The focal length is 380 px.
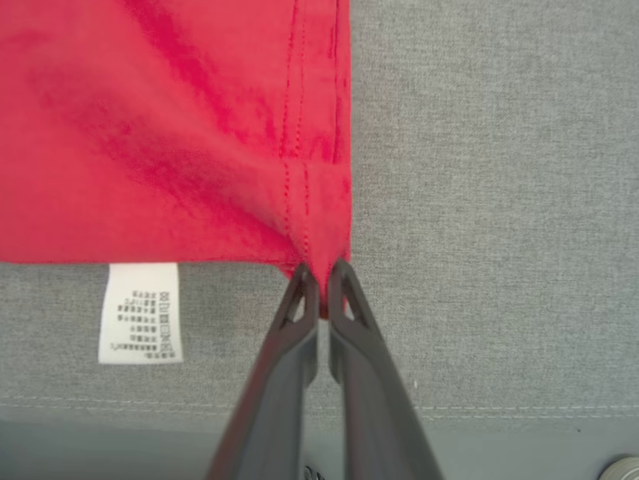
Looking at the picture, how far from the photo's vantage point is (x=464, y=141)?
171 millimetres

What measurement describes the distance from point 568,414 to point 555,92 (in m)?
0.151

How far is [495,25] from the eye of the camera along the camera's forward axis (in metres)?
0.175

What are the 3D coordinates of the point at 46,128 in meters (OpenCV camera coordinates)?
(-0.105, -0.043, 0.141)

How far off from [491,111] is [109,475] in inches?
9.89

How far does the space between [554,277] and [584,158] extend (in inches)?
2.21

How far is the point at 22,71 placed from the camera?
145 millimetres

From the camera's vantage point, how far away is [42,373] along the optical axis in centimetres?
16.8

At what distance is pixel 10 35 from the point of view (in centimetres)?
14.7

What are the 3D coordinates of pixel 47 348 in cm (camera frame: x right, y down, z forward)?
(-12.2, 4.9, 16.5)

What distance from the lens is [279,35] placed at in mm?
153

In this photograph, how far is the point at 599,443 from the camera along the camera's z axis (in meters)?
0.194

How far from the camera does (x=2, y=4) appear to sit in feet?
0.489

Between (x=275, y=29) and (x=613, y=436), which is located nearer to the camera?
(x=275, y=29)

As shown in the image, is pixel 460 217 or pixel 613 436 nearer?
pixel 460 217

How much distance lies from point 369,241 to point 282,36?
0.301 feet

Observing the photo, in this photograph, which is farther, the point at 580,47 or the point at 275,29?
the point at 580,47

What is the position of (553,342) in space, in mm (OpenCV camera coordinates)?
(106, 47, 175)

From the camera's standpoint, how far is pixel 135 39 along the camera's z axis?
149 mm

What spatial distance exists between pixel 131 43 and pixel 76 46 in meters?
0.021

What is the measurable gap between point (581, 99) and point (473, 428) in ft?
0.528
